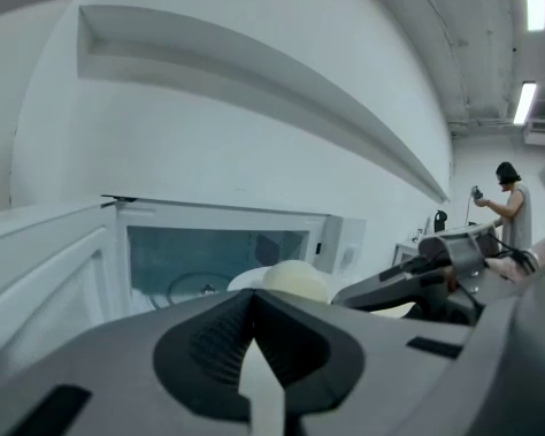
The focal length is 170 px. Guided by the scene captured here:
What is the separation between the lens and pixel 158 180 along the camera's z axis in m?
0.429

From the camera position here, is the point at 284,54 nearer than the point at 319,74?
Yes

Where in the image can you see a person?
(509,204)

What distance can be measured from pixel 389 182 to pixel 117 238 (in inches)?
58.42

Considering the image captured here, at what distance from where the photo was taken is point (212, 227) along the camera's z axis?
21.2cm

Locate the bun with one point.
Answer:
[292, 278]

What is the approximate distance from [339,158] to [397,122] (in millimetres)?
498

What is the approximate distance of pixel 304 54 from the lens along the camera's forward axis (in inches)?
17.20

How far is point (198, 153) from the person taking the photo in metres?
0.477

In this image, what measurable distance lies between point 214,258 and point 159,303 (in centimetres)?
21.1

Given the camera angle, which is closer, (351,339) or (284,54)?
(351,339)

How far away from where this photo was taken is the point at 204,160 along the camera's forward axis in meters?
0.491

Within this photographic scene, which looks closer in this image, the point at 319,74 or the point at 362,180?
the point at 319,74

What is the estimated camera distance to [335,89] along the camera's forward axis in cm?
55.7

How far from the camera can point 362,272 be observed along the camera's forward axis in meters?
1.143

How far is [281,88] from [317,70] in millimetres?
163

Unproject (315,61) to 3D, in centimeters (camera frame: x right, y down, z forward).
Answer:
(16.2, -53.9, 46.6)

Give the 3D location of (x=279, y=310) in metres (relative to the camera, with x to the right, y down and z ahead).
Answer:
(0.004, 0.047, 0.084)

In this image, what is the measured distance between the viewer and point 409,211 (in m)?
1.536
